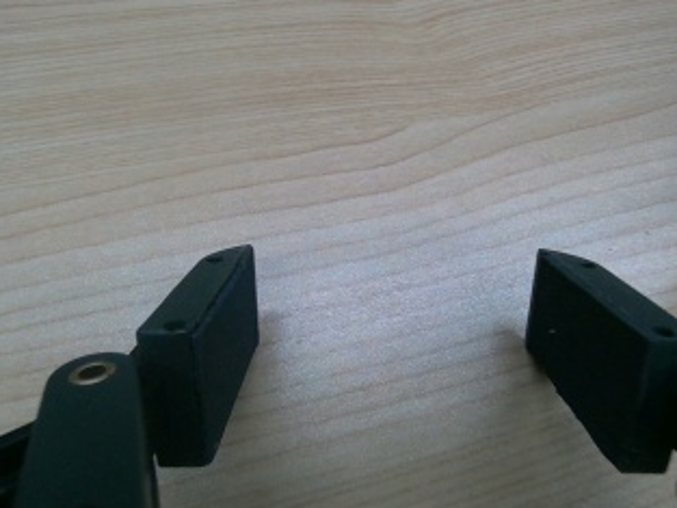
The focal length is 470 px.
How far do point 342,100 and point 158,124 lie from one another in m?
0.056

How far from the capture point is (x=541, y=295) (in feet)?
0.282

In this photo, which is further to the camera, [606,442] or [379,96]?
[379,96]

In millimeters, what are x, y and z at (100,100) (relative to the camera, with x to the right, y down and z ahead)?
(-74, -48, 148)

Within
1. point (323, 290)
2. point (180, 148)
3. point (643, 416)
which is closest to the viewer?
point (643, 416)

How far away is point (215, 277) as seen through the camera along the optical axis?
83mm

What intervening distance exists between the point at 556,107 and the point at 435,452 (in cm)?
11.0

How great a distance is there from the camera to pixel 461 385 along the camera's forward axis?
102mm

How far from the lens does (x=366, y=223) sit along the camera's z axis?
0.407 ft

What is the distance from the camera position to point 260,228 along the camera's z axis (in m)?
0.124

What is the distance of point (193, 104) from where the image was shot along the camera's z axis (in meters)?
0.146

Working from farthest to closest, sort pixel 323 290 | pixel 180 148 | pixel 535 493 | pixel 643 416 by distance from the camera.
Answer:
pixel 180 148
pixel 323 290
pixel 535 493
pixel 643 416

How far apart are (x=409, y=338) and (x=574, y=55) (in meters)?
0.118

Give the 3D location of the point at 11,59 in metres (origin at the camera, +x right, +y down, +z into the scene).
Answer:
(-0.109, -0.065, 0.158)

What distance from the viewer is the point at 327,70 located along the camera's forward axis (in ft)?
0.503

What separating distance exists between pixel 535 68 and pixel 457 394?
4.44 inches

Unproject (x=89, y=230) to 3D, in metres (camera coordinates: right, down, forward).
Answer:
(-0.065, -0.006, 0.124)

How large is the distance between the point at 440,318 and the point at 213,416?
0.058m

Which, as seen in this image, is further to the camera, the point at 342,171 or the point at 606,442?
the point at 342,171

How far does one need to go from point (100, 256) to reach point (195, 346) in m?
0.067

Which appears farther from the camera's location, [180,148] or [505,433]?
[180,148]

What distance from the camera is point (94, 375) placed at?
0.068 meters

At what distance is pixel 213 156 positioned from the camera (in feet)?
0.447
